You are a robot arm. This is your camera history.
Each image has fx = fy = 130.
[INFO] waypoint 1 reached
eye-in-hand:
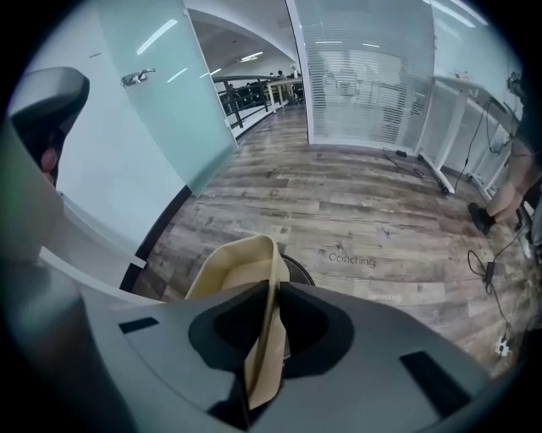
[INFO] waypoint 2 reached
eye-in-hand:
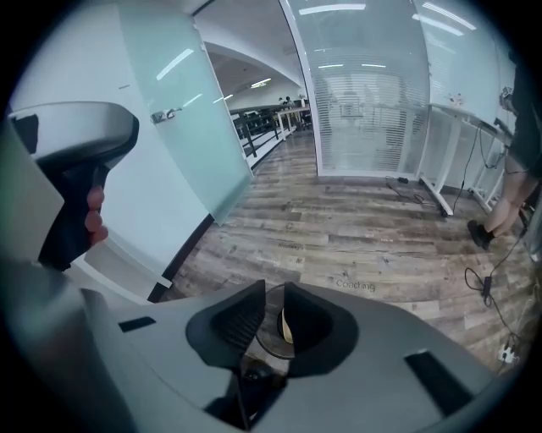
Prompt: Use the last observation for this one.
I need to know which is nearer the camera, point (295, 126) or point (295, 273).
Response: Point (295, 273)

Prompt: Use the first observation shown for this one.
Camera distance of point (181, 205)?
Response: 110.7 cm

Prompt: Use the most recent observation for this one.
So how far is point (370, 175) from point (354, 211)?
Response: 74.5 cm

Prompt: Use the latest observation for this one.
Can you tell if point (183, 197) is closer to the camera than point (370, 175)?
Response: Yes

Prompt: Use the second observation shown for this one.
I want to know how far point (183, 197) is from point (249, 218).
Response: 67.3 cm

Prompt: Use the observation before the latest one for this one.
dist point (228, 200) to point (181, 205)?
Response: 55.4 cm

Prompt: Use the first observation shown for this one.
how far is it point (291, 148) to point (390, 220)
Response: 118.8 cm

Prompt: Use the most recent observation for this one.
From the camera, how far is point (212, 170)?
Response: 125.0 cm

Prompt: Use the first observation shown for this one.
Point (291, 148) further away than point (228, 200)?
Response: Yes

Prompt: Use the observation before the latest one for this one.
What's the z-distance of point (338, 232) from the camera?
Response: 62.0 cm

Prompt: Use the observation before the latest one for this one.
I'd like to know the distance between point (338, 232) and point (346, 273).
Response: 21.0 cm

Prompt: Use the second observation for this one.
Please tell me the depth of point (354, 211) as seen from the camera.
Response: 98.5 cm

